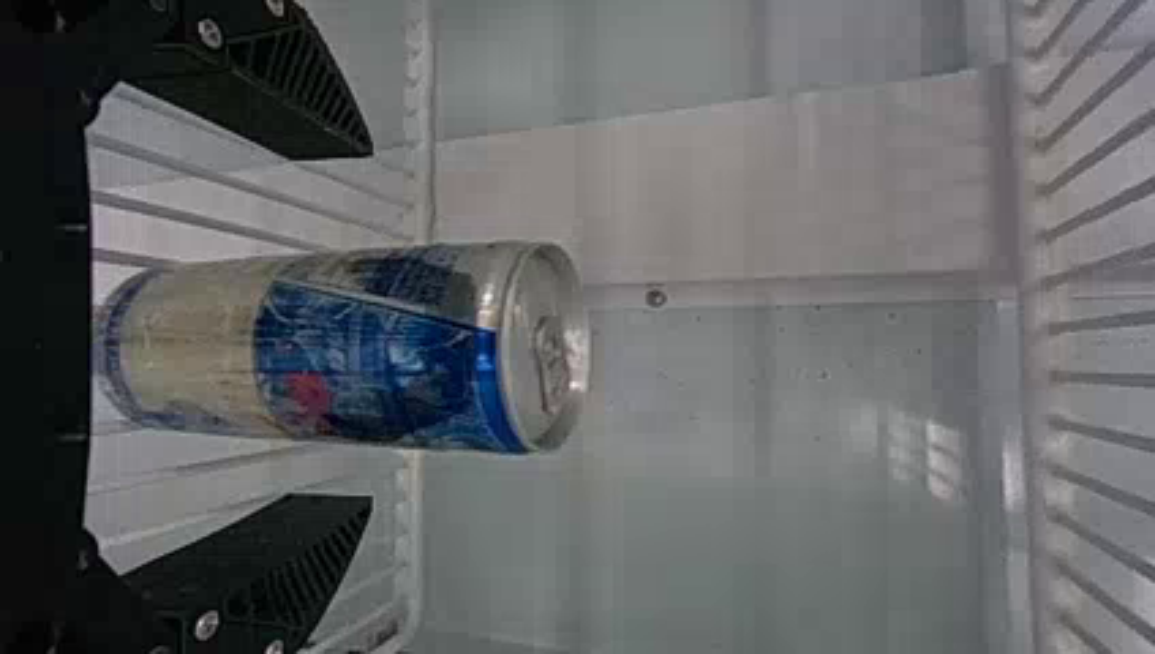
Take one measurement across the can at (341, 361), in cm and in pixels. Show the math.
Actual size: about 4.6 cm
Endpoints: (341, 254), (341, 440)
Size in pixels = 440 - 254 = 186 px
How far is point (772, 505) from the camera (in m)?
0.276
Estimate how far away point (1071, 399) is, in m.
0.209
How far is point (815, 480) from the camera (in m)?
0.270
